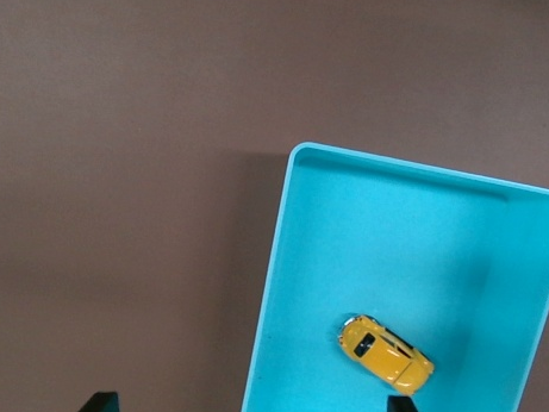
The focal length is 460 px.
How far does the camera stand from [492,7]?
0.447 metres

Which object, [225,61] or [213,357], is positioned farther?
[213,357]

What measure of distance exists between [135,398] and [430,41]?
48.3cm

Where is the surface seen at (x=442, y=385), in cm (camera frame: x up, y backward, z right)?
(-19.5, -48.2, 18.3)

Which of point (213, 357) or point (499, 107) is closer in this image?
point (499, 107)

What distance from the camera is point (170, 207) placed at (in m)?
0.476

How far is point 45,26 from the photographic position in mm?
462

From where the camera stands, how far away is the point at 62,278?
48.6 centimetres

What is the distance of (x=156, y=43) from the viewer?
0.460m

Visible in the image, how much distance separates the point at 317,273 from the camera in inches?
18.83

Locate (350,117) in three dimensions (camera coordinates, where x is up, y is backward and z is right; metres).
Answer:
(0.087, -0.462, 0.076)

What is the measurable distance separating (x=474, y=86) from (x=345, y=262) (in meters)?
0.216

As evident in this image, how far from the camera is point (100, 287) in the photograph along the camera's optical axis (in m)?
0.486

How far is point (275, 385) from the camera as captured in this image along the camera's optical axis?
491mm

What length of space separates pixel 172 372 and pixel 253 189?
21.8cm

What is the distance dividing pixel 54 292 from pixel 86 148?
0.157m

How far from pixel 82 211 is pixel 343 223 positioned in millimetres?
268

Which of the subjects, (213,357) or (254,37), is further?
(213,357)

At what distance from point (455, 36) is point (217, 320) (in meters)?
0.373

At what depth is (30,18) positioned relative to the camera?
0.461 metres

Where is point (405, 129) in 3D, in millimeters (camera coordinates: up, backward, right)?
(76, -461, 131)
